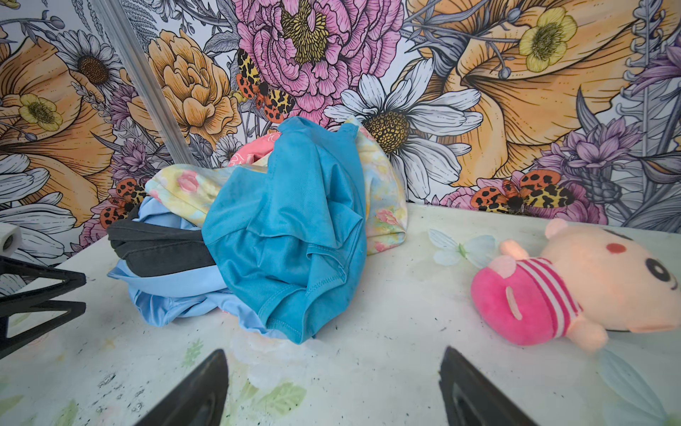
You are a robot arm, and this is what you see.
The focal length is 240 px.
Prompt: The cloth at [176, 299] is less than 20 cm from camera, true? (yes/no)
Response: no

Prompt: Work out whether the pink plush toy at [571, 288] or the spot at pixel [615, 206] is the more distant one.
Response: spot at pixel [615, 206]

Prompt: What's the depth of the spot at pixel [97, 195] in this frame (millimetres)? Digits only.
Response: 590

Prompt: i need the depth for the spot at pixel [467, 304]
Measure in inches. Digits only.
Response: 12.5

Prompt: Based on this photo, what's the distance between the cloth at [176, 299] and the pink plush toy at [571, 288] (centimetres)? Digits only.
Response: 47.1

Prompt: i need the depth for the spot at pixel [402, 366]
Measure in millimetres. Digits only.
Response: 271

